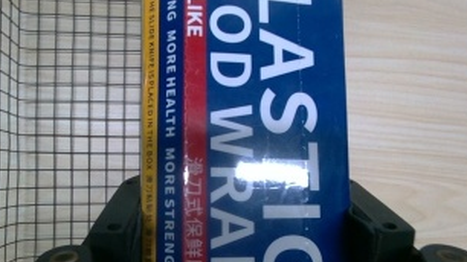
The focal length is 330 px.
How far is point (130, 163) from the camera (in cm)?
25.7
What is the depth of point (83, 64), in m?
0.25
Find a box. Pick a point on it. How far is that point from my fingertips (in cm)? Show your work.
Where the fingertips would meet: pixel (231, 198), depth ≈ 11.4 cm
Box: pixel (246, 168), depth ≈ 7.5 cm
Ahead = object depth - fingertip depth = 7.5 - 11.4 = -3.9 cm
Right of the fingertips ≈ 0.0 cm
Down from the fingertips ≈ -0.9 cm
Distance = √(ahead² + right² + down²) = √((-3.9)² + 0.0² + (-0.9)²) = 4.0 cm
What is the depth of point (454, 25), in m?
0.28
